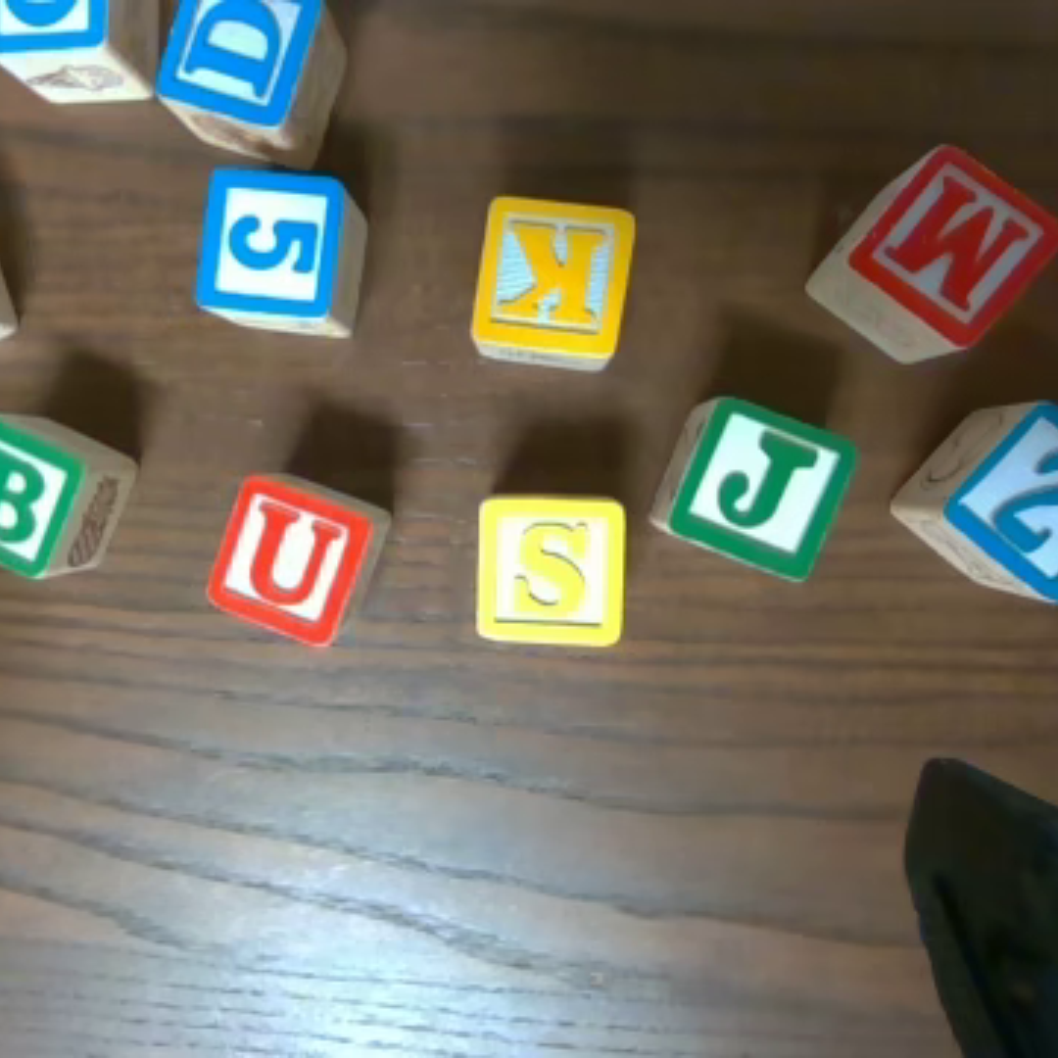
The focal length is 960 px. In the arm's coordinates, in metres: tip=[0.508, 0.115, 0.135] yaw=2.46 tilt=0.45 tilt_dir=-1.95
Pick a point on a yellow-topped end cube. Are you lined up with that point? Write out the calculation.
Yellow-topped end cube: at (551, 586)
Spot straight below the gripper: (478, 669)
Offset right in the picture ≈ 0.017 m
Offset up in the picture ≈ 0.022 m
Picture right, in the arm's axes = (cos(yaw), sin(yaw)) = (cos(2.46), sin(2.46)) = (-0.777, 0.630)
Picture up, in the arm's axes = (-sin(yaw), cos(yaw)) = (-0.630, -0.777)
Move = offset right × picture right + offset up × picture up = 0.017 × (-0.777, 0.630) + 0.022 × (-0.630, -0.777) = (-0.027, -0.006) m
Goal = tip + move = (0.508, 0.115) + (-0.027, -0.006) = (0.481, 0.109) m
Length of the move = √((-0.027)² + (-0.006)²) = 0.028 m
Lined up (within 0.02 m)? 0.028 ≥ 0.02, so no
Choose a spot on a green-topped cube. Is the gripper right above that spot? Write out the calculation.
Green-topped cube: at (759, 474)
Spot straight below the gripper: (478, 669)
Offset right in the picture ≈ 0.058 m
Offset up in the picture ≈ 0.046 m
Picture right, in the arm's axes = (cos(yaw), sin(yaw)) = (cos(2.46), sin(2.46)) = (-0.777, 0.630)
Picture up, in the arm's axes = (-sin(yaw), cos(yaw)) = (-0.630, -0.777)
Move = offset right × picture right + offset up × picture up = 0.058 × (-0.777, 0.630) + 0.046 × (-0.630, -0.777) = (-0.074, 0.001) m
Goal = tip + move = (0.508, 0.115) + (-0.074, 0.001) = (0.434, 0.116) m
Length of the move = √((-0.074)² + 0.001²) = 0.074 m
Lined up (within 0.02 m)? 0.074 ≥ 0.02, so no
